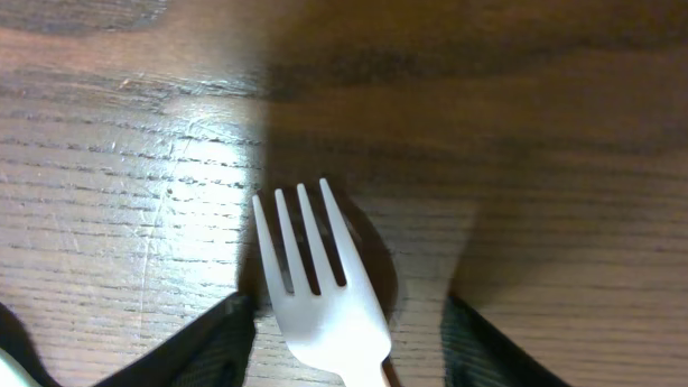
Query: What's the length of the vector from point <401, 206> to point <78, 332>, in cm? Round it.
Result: Around 10 cm
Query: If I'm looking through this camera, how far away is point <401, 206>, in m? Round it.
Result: Around 0.08 m
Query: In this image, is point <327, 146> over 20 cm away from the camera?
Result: No
